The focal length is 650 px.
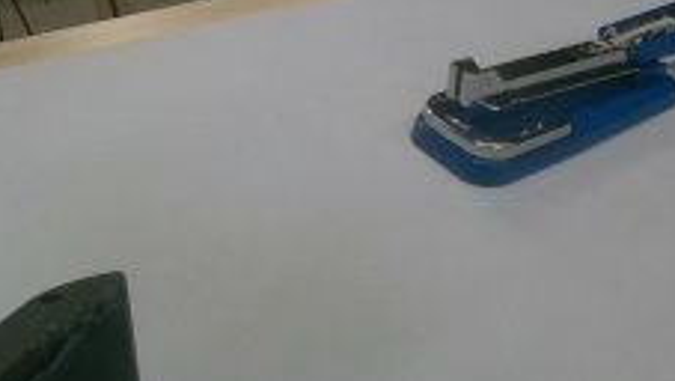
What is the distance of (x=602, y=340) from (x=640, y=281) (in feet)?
0.113

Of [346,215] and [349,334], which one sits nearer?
[349,334]

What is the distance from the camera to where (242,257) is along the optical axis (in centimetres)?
23.5

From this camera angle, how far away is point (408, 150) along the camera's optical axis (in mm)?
289

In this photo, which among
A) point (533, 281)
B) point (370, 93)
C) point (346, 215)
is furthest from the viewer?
point (370, 93)

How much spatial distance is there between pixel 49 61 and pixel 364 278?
24.6 cm

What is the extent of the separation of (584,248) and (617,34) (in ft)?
0.420

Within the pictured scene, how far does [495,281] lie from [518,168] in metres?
0.064

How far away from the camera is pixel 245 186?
0.892 feet

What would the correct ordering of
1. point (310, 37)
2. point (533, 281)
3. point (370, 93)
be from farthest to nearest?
point (310, 37) → point (370, 93) → point (533, 281)

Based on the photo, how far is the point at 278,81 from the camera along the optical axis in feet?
1.139

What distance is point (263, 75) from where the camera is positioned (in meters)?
0.352

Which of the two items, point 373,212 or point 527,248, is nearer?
point 527,248

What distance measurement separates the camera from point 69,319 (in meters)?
0.076

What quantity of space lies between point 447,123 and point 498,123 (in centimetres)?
2.1

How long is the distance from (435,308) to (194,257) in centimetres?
8.9

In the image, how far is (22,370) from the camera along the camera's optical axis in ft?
0.220

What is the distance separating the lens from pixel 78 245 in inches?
9.59

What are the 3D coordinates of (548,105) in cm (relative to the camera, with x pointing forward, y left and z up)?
(28.2, -9.2, 3.7)

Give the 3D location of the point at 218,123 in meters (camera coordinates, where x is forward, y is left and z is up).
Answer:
(0.313, 0.056, 0.031)

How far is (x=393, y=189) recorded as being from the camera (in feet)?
0.873

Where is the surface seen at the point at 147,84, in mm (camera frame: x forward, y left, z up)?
(349, 99, 54)
